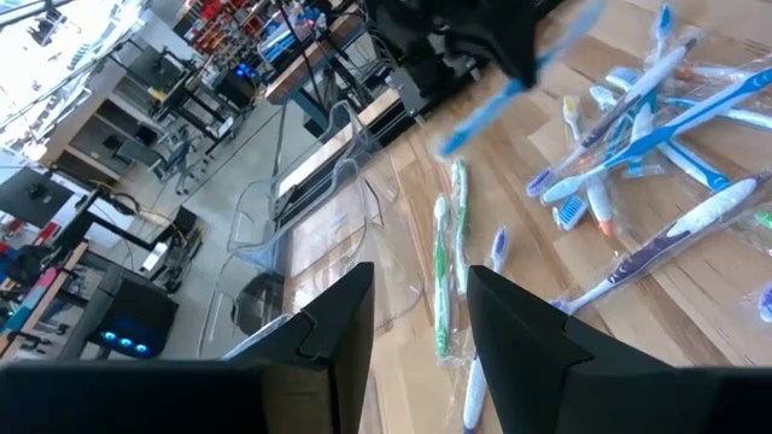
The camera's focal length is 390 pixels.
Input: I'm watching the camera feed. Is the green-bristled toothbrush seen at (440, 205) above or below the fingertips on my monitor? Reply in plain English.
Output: The green-bristled toothbrush seen at (440, 205) appears above the fingertips in the photo.
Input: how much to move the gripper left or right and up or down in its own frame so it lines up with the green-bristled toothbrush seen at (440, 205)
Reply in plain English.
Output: The alignment correction needed for the green-bristled toothbrush seen at (440, 205) in the gripper frame is 0.049 m right and 0.082 m down.
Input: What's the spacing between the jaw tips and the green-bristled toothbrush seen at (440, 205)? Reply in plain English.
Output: The distance separating the green-bristled toothbrush seen at (440, 205) from the fingertips is 0.346 m.
